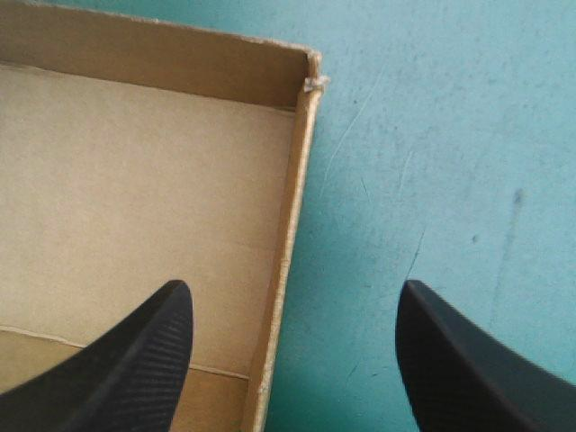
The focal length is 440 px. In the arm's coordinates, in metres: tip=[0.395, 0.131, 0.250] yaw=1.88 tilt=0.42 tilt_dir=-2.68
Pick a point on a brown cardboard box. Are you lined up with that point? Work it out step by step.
Brown cardboard box: at (155, 139)
Going straight down, the gripper lands at: (305, 257)
Gap right in the picture ≈ -0.098 m
Gap up in the picture ≈ 0.075 m
Picture right, in the arm's axes = (cos(yaw), sin(yaw)) = (cos(1.88), sin(1.88)) = (-0.304, 0.953)
Picture up, in the arm's axes = (-sin(yaw), cos(yaw)) = (-0.953, -0.304)
Move = gap right × picture right + gap up × picture up = -0.098 × (-0.304, 0.953) + 0.075 × (-0.953, -0.304) = (-0.042, -0.116) m
Goal = tip + move = (0.395, 0.131) + (-0.042, -0.116) = (0.353, 0.015) m
Length of the move = √((-0.042)² + (-0.116)²) = 0.123 m
Lined up (within 0.02 m)? 0.123 ≥ 0.02, so no
